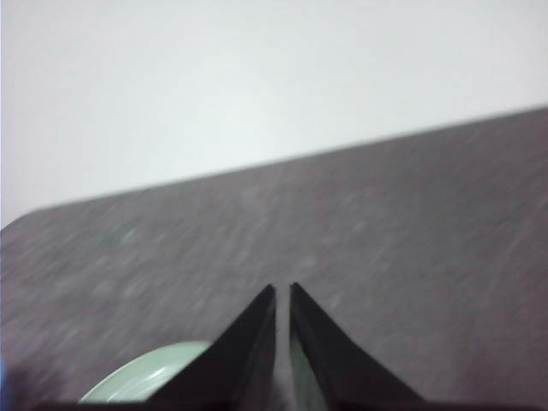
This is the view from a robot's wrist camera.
[request] Which way in the onboard image, up or down, gets the tool pointing at the green plate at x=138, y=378? Format: JSON
[reply] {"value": "down"}
[request] Along the gripper's forward direction, how far do the fingertips have left to the green plate? [centimetres] Format: JSON
[reply] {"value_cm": 18.3}
[request] Left or right: which way must the jaws travel to line up with the green plate? Format: JSON
[reply] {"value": "left"}
